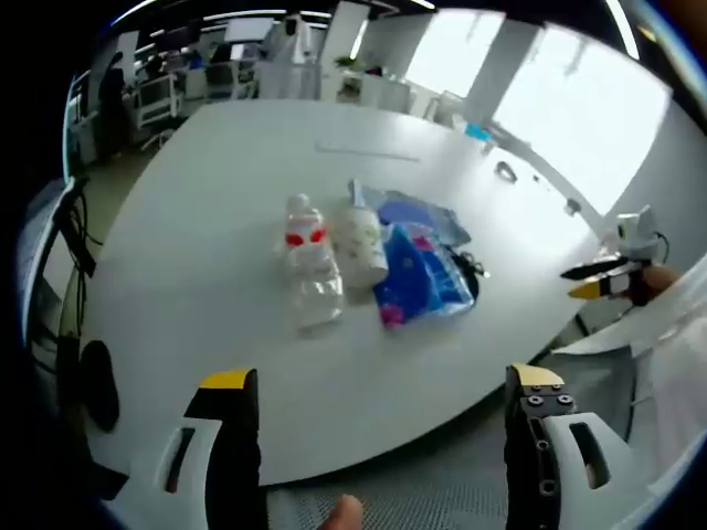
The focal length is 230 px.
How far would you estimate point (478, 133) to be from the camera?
5.115ft

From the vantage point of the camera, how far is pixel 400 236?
0.290m

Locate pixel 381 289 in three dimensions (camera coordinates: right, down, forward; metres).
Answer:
(0.009, 0.023, 0.282)

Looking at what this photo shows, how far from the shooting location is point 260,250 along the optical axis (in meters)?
0.276

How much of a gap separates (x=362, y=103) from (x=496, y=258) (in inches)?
59.39

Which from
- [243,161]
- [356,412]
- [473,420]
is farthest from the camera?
[243,161]

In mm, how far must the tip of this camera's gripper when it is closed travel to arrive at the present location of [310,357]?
115

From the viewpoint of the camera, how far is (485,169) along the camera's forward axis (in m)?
0.821

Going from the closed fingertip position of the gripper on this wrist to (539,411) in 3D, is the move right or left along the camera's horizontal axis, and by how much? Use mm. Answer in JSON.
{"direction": "right", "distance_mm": 62}

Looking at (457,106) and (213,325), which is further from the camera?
(457,106)

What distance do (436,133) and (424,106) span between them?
2.818 m

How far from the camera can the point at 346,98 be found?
303.0 cm

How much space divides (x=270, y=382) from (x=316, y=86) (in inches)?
68.33

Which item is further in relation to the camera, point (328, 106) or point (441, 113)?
point (441, 113)

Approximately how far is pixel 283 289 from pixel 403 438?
0.206 metres

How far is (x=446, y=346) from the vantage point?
0.879 feet

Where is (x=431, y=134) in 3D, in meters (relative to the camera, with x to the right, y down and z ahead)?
(0.260, -0.620, 0.915)

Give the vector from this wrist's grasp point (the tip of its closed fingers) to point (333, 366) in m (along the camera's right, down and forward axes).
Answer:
(-0.038, 0.044, 0.093)

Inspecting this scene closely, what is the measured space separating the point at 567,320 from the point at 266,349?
0.565 metres

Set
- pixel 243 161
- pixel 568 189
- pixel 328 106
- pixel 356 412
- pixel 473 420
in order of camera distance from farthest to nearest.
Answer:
pixel 568 189 > pixel 328 106 > pixel 243 161 > pixel 473 420 > pixel 356 412

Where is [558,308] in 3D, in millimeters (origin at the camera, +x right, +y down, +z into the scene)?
(407, 84, 396)

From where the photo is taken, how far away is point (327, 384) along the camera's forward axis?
203 millimetres

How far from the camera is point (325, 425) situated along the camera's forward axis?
0.177 metres

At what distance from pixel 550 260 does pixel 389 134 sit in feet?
2.158

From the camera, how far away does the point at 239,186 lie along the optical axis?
1.116ft

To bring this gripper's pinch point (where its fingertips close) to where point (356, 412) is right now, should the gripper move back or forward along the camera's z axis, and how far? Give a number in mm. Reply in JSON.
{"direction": "forward", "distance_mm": 69}

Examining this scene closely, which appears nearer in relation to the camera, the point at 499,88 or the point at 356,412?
the point at 356,412
